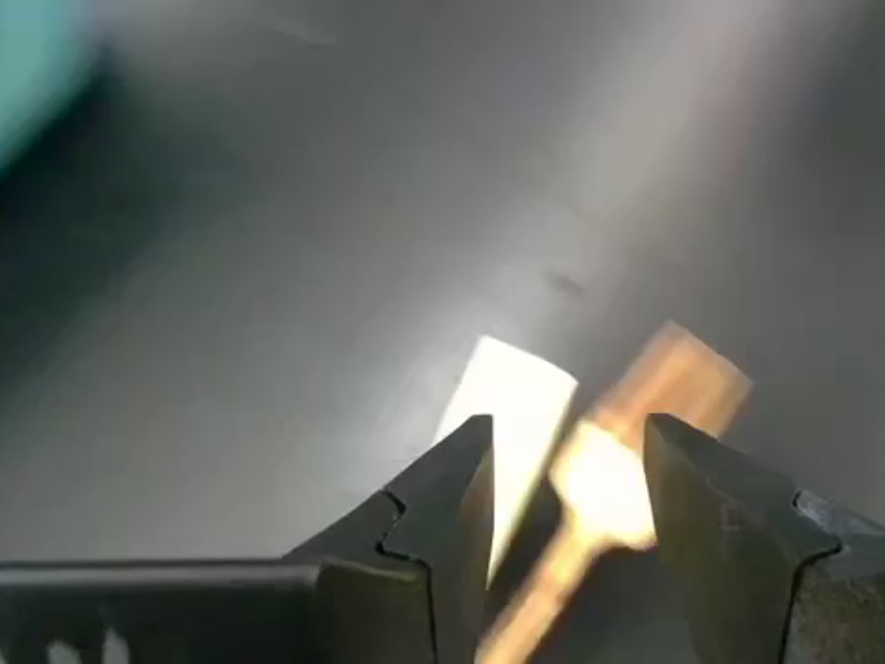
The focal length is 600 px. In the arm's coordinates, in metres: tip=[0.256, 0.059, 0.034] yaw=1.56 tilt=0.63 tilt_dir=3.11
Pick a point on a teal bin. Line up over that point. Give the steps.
Teal bin: at (4, 47)
Where the gripper would land: (556, 459)
Offset right in the picture ≈ -0.144 m
Offset up in the picture ≈ 0.104 m
Picture right, in the arm's axes = (cos(yaw), sin(yaw)) = (cos(1.56), sin(1.56)) = (0.011, 1.000)
Picture up, in the arm's axes = (-sin(yaw), cos(yaw)) = (-1.000, 0.011)
Move = offset right × picture right + offset up × picture up = -0.144 × (0.011, 1.000) + 0.104 × (-1.000, 0.011) = (-0.106, -0.143) m
New position = tip + move = (0.256, 0.059) + (-0.106, -0.143) = (0.150, -0.084) m
Length of the move = √((-0.106)² + (-0.143)²) = 0.178 m
Lined up before moving (within 0.02 m)? 0.178 ≥ 0.02, so no
